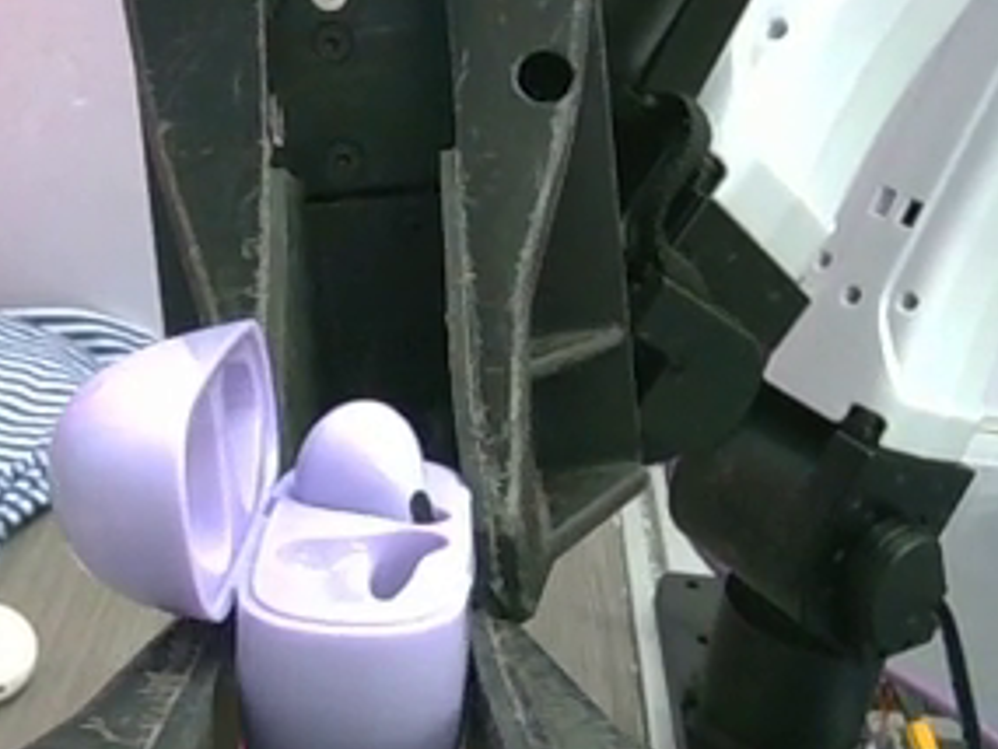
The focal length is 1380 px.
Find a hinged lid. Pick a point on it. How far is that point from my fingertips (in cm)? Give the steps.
Where the fingertips would meet: pixel (347, 632), depth: about 14.9 cm
Hinged lid: pixel (169, 439), depth: about 11.7 cm
Ahead = object depth - fingertip depth = 11.7 - 14.9 = -3.2 cm
Right of the fingertips: about -1.5 cm
Down from the fingertips: about -2.0 cm
Distance = sqrt(ahead^2 + right^2 + down^2) = sqrt((-3.2)^2 + (-1.5)^2 + (-2.0)^2) = 4.1 cm
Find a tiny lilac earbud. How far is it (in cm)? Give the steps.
Position in the image: (362, 453)
Edges: (304, 450), (422, 467)
Size in pixels = sqrt((422 - 304)^2 + (467 - 450)^2) = 119 px
Actual size: about 1.2 cm
Distance from the camera = focal length * actual size / size in pixels = 1380 * 1.2 / 119 = 13.9 cm
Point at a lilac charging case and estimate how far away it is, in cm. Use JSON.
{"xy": [348, 603], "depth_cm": 12.2}
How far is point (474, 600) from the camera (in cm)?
14.4
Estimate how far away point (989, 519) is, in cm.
69.8
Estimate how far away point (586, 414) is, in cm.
20.3
